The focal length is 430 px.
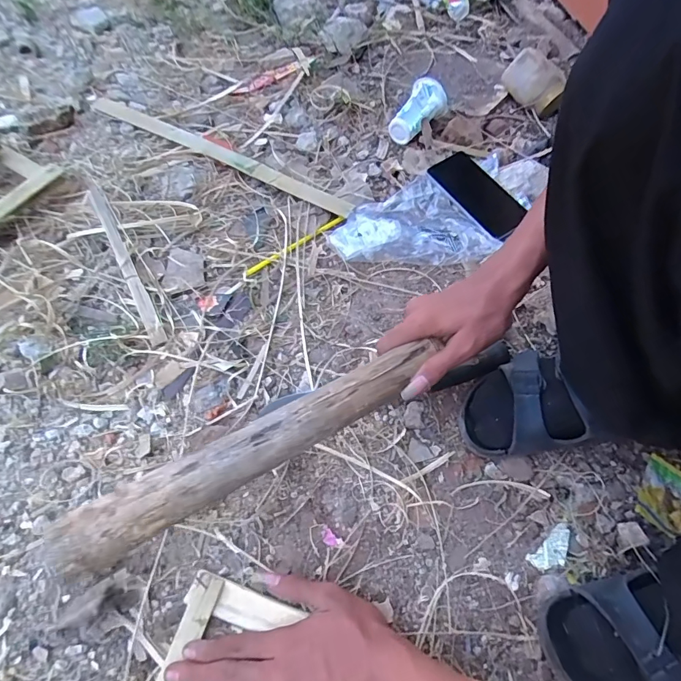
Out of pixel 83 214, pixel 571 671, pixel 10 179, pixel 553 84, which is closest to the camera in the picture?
pixel 571 671

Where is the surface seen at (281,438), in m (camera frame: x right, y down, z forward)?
(-0.045, 0.075, 0.328)

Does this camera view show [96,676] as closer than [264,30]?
Yes

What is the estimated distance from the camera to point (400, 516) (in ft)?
1.391

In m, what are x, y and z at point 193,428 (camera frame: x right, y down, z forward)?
(-0.158, 0.095, 0.466)

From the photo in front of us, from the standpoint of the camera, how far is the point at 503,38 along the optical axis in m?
0.902

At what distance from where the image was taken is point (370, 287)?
0.576 metres

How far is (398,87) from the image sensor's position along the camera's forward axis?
0.804 meters

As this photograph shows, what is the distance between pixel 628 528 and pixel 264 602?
346 mm

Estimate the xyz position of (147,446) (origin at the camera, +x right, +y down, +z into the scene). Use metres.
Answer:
(-0.201, 0.112, 0.454)

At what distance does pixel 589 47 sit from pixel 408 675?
0.390m

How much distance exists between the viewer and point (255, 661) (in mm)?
345

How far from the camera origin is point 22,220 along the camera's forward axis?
57.8 centimetres

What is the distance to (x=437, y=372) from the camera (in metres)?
0.377

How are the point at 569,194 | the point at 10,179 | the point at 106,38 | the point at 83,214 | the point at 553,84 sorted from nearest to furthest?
the point at 569,194 → the point at 83,214 → the point at 10,179 → the point at 553,84 → the point at 106,38

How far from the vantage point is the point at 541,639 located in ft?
1.191

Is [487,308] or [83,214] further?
[83,214]

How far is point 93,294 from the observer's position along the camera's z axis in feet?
1.769

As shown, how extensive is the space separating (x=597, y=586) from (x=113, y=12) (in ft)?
4.048

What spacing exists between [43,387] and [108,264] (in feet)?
0.576

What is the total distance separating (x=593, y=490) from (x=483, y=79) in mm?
740

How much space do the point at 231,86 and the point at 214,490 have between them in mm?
732

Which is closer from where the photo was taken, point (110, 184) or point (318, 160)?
point (110, 184)
